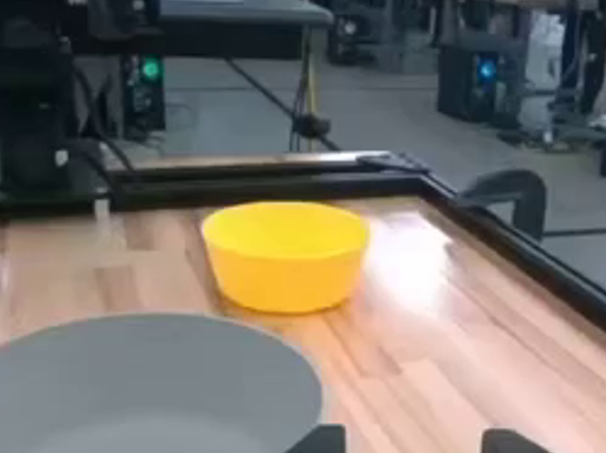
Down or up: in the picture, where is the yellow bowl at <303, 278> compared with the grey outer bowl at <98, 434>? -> Up.
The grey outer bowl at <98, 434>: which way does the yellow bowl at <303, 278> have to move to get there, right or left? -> Left.
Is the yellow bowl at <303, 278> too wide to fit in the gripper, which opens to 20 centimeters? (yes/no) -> No.
